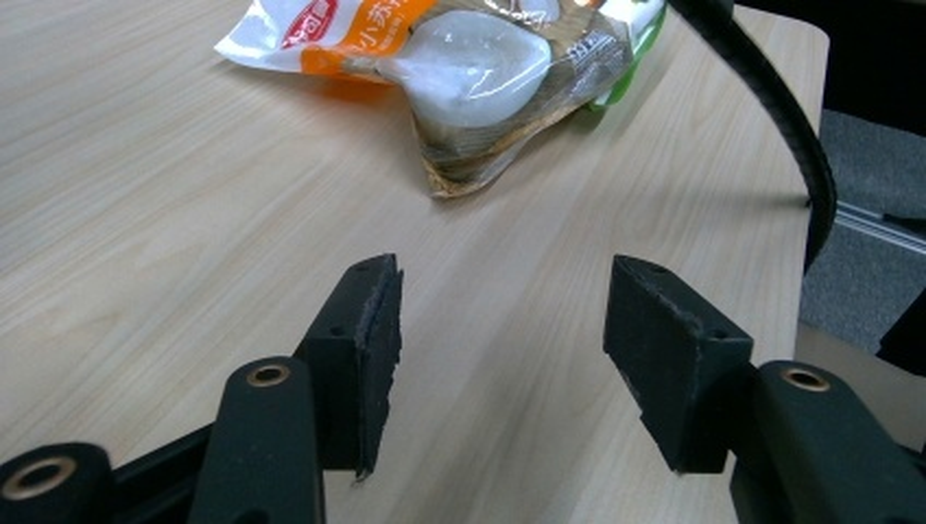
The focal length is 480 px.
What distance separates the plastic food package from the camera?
9.2 inches
